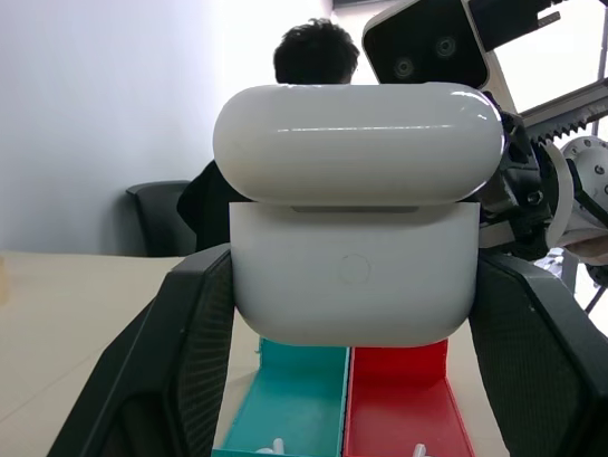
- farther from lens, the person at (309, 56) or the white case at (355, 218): the person
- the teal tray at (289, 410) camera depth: 13 in
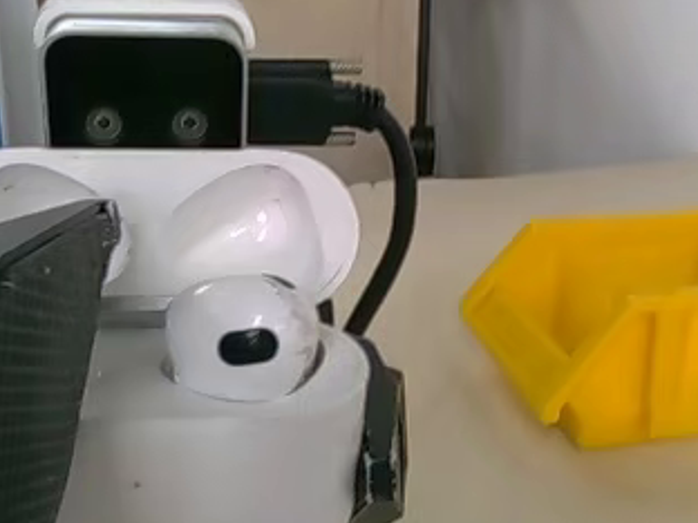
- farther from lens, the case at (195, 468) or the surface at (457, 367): the surface at (457, 367)
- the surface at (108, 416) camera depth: 4 in
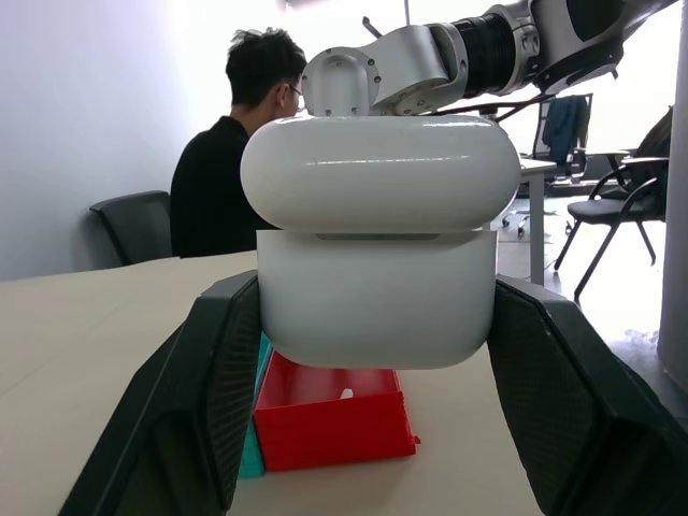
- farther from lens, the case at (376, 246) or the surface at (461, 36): the surface at (461, 36)
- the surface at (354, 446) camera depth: 8 in
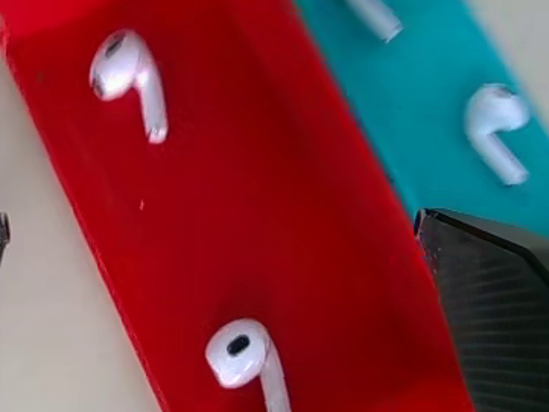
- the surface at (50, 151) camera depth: 7 in
